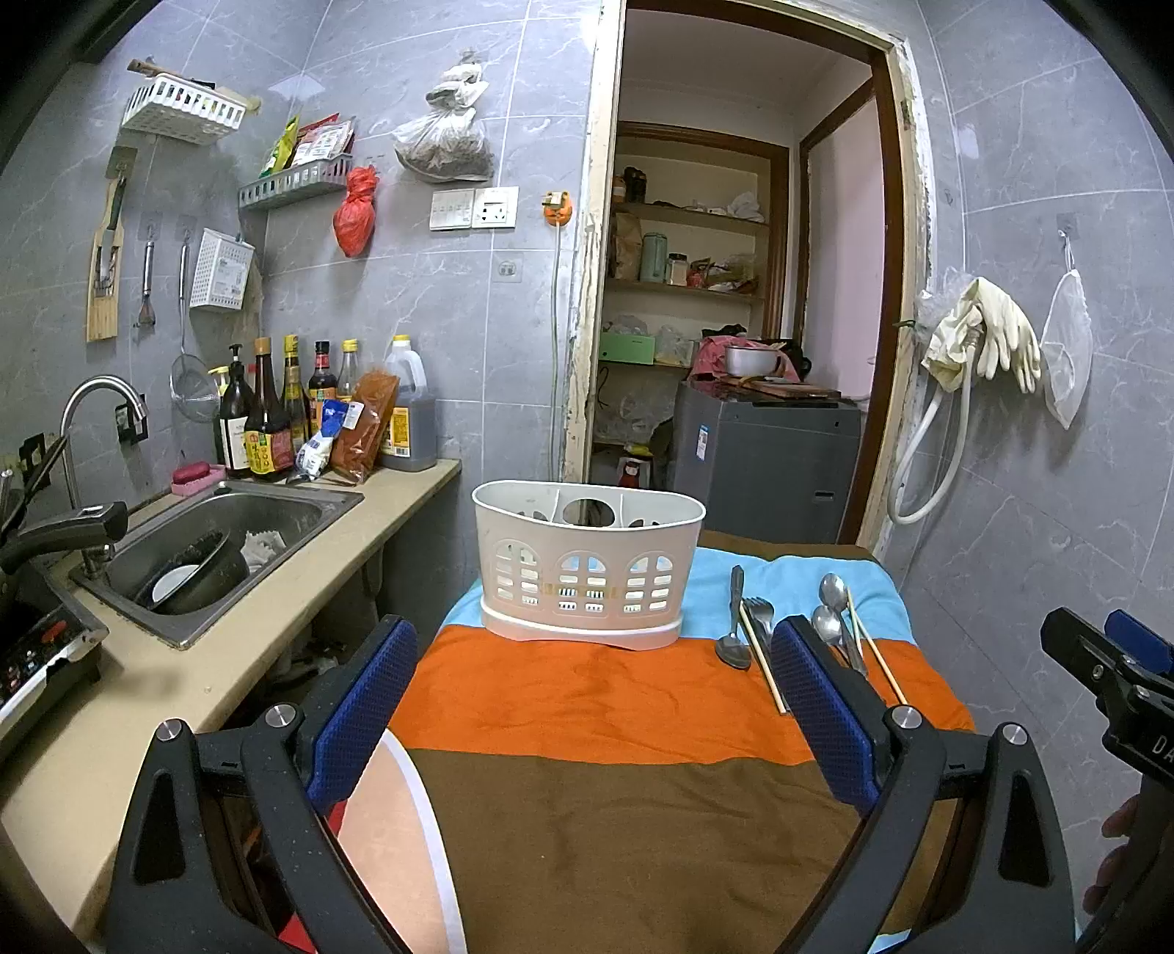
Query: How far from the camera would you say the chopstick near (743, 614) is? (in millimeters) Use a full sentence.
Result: From the lens, the chopstick near (743, 614) is about 440 mm away.
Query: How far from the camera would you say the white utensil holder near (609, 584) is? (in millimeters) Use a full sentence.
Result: From the lens, the white utensil holder near (609, 584) is about 352 mm away.
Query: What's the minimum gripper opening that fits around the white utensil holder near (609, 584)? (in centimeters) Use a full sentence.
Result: The width across the white utensil holder near (609, 584) works out to 17.2 cm.
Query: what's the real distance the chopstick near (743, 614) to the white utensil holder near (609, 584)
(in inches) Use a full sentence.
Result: Measured point to point, the chopstick near (743, 614) and the white utensil holder near (609, 584) are 7.0 in apart.
